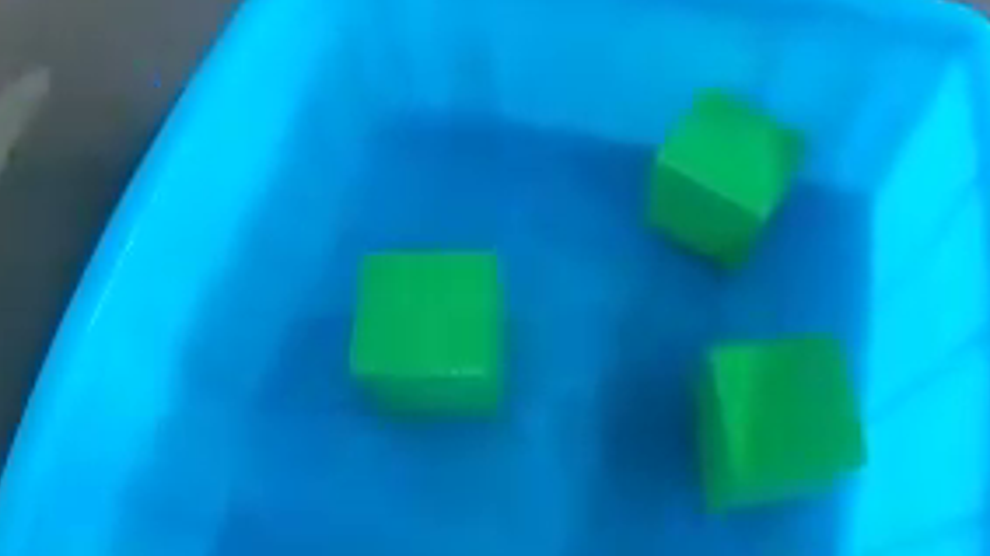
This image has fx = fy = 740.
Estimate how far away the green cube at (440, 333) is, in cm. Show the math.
Physical size ~ 3.1 cm
Edge pixels: (355, 333), (501, 333)
Size in pixels = 501 - 355 = 146 px
Depth = focal length * physical size / size in pixels = 740 * 3.1 / 146 = 15.7 cm
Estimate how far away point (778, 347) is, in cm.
14.2
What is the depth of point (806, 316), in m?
0.179
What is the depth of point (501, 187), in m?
0.200
